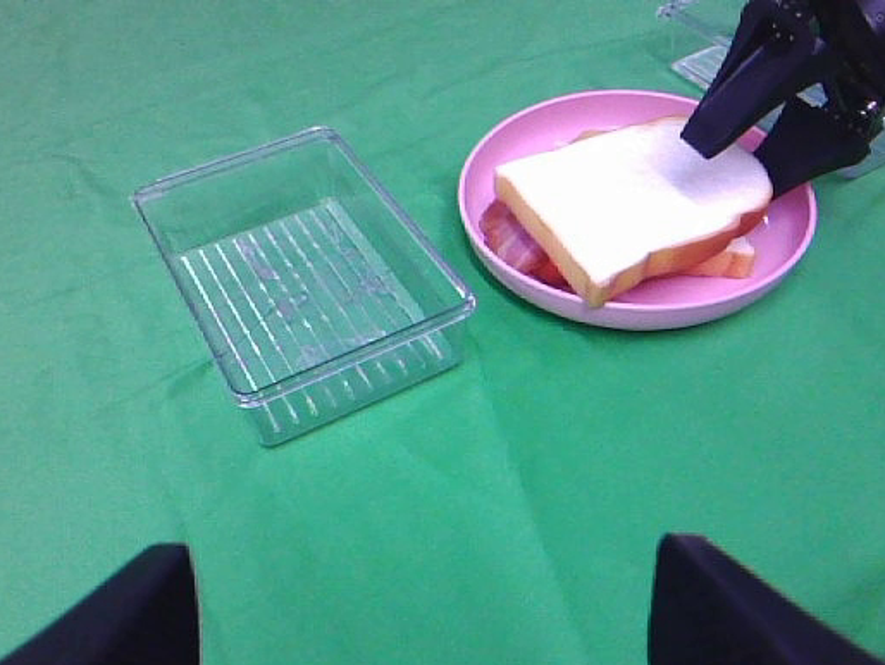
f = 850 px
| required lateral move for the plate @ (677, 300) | right |
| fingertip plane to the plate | 36.7 cm |
